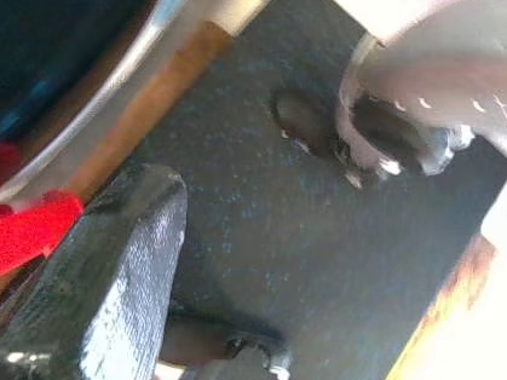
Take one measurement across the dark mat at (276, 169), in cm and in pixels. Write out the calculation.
Physical size ≈ 48.0 cm
Edge pixels: (188, 92), (429, 301)
Size in pixels = √((429 - 188)² + (301 - 92)²) = 319 px
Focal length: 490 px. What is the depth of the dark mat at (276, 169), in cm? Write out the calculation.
Depth = focal length · physical size / size in pixels = 490 · 48.0 / 319 = 73.7 cm
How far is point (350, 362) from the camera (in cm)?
71.9
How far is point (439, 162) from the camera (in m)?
0.36
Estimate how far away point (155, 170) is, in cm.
9.0
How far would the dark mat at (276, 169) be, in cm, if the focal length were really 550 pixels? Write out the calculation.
Depth = focal length · physical size / size in pixels = 550 · 48.0 / 319 = 82.8 cm
